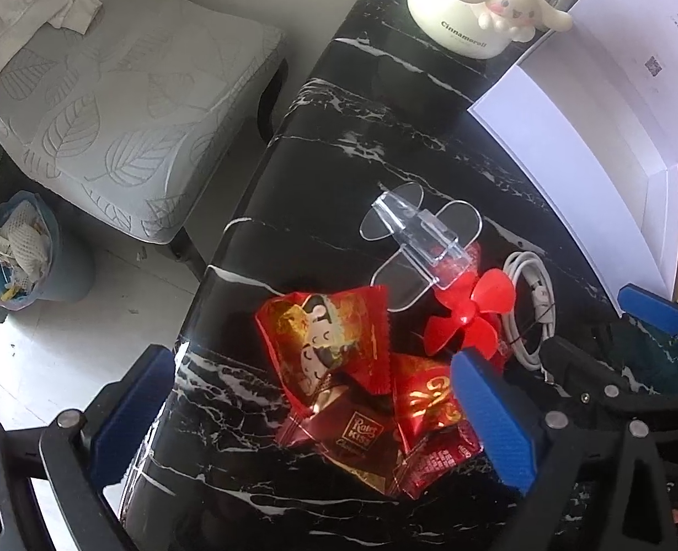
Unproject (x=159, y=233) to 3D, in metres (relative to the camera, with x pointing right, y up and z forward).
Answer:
(-0.258, 0.057, 0.437)

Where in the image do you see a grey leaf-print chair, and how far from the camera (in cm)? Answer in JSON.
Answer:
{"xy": [122, 112], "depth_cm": 41.2}

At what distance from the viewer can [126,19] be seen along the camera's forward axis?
404 millimetres

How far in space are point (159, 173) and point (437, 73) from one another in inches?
15.60

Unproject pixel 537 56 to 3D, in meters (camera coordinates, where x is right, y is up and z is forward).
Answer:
(0.214, 0.219, 0.253)

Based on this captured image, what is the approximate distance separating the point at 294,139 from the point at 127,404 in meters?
0.15

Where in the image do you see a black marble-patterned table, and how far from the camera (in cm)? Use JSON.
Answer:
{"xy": [326, 200], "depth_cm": 17.4}

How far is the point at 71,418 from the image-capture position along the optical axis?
0.06 metres

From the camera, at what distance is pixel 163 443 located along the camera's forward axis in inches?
5.28

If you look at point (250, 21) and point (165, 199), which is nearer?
point (165, 199)

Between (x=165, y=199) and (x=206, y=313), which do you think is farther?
(x=165, y=199)

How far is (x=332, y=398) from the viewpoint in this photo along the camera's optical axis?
5.78 inches

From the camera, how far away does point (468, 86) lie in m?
0.22

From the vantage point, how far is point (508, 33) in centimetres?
16.4

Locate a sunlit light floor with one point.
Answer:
(22, 360)

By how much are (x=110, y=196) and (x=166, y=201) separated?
0.303 ft

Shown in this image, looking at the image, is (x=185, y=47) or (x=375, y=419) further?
(x=185, y=47)

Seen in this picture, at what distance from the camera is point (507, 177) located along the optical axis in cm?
20.7

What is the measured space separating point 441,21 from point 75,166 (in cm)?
51.9

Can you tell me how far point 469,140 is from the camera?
0.20 m
